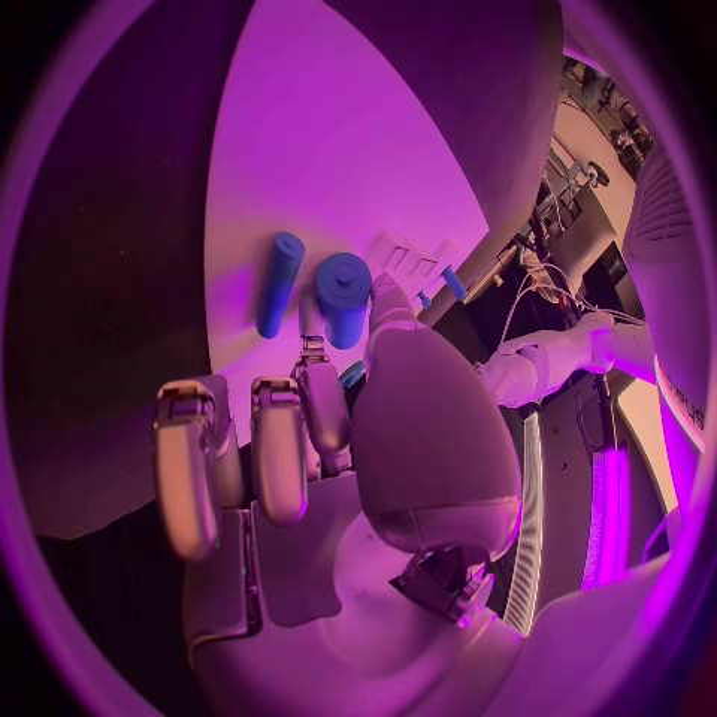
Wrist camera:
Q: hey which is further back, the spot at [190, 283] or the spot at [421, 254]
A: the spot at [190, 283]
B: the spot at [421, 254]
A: B
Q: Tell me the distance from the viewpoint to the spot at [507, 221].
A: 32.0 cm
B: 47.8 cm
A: A
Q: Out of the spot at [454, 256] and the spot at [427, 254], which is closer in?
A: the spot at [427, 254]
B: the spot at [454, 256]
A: A
